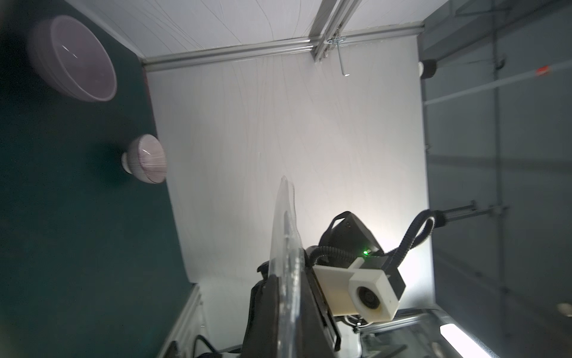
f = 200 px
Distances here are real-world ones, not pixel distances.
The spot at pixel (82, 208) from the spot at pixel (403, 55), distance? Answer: The Euclidean distance from the spot at pixel (82, 208) to the spot at pixel (403, 55) measures 97.7 cm.
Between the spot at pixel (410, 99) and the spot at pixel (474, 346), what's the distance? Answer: From the spot at pixel (410, 99) to the spot at pixel (474, 346) it is 77.3 cm.
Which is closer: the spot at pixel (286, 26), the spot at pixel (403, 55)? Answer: Measured from the camera, the closer of the spot at pixel (286, 26) and the spot at pixel (403, 55) is the spot at pixel (286, 26).
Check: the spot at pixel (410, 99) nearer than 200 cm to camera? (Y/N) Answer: Y
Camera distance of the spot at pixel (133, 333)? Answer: The spot at pixel (133, 333) sits 40.8 cm from the camera.
